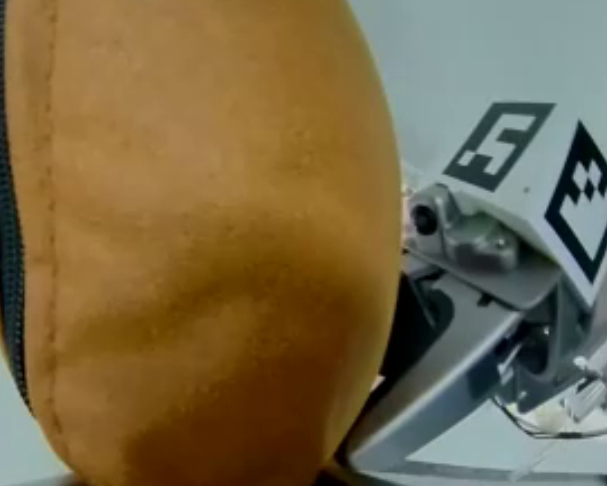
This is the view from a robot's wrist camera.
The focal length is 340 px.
* **camera-to-dark zip near (5,162) distance:** 1.8 inches
* **camera-to-pixel (52,263) distance:** 2.0 inches
* **camera-to-pixel (330,175) distance:** 2.7 inches
